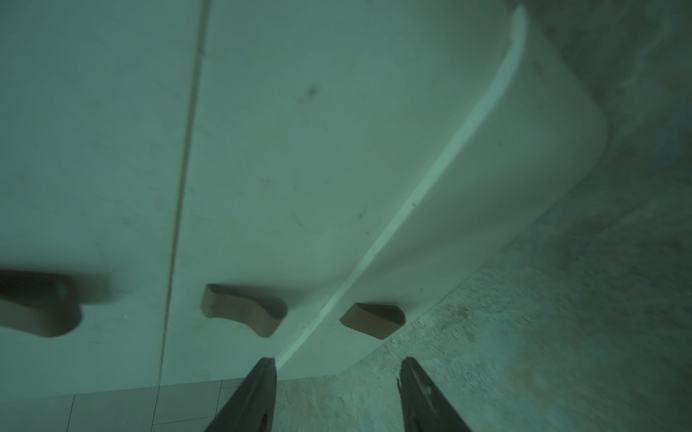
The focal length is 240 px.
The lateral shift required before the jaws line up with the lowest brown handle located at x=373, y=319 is 2.1 cm right.
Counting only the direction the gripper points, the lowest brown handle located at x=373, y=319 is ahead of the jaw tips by 4.6 cm.
